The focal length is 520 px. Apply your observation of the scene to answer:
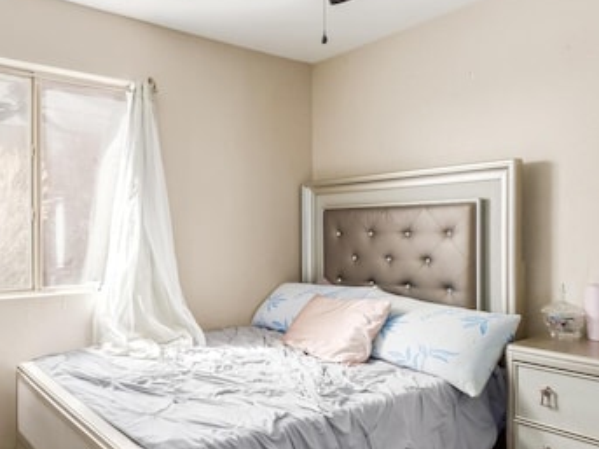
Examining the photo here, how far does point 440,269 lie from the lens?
8.88 feet

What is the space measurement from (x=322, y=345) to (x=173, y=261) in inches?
35.3

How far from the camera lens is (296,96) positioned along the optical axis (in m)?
3.53

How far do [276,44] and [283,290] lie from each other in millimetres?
1508

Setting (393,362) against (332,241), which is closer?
(393,362)

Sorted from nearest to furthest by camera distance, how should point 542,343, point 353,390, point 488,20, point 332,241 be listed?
1. point 353,390
2. point 542,343
3. point 488,20
4. point 332,241

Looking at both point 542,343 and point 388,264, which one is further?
point 388,264

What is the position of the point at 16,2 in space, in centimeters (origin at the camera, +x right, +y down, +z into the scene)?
(-133, -105, 229)

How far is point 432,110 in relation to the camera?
2.96 metres

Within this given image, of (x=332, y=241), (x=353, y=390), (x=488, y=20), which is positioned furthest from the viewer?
(x=332, y=241)

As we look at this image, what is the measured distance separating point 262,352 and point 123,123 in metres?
1.39

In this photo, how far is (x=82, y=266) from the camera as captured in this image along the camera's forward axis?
2.55 meters

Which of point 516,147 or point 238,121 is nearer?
point 516,147

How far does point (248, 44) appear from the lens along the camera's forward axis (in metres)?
3.18

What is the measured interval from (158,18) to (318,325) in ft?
5.97

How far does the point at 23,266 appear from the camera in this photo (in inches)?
92.6

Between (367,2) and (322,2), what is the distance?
8.9 inches

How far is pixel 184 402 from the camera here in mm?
1737

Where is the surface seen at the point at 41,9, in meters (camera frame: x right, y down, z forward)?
(-1.25, -1.04, 2.37)

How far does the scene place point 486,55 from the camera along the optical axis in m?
2.76

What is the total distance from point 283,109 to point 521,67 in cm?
139

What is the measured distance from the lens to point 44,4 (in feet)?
7.83

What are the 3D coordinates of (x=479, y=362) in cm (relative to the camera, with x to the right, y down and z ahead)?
(71, 56, 221)
